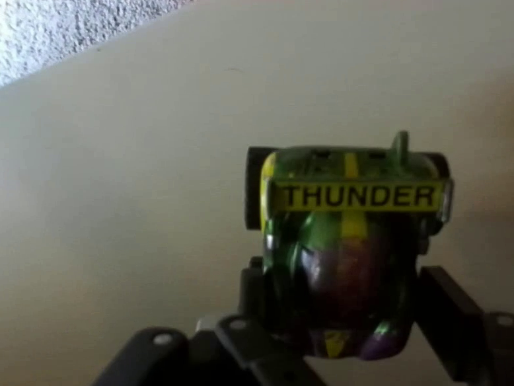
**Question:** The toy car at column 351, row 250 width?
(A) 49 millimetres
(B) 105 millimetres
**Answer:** A

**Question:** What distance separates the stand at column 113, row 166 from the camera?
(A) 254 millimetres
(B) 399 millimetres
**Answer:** A

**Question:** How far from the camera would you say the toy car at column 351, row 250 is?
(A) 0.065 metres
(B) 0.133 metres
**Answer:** B

